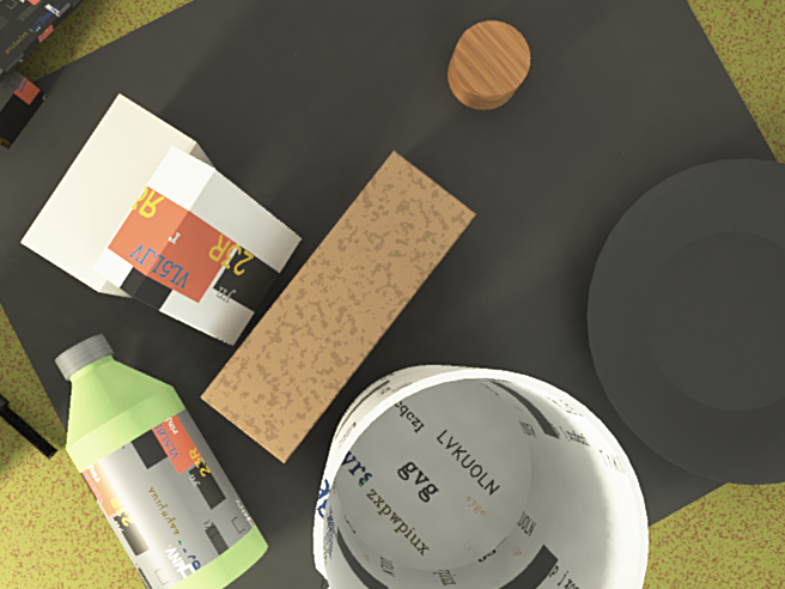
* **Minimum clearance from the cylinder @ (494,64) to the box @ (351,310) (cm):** 6
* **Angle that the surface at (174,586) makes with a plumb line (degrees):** 68
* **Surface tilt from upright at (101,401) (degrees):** 56
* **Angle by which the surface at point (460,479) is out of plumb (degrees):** 90
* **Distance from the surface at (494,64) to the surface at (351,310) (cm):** 17
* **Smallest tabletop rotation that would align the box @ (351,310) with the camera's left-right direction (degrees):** 52
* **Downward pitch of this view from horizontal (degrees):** 85
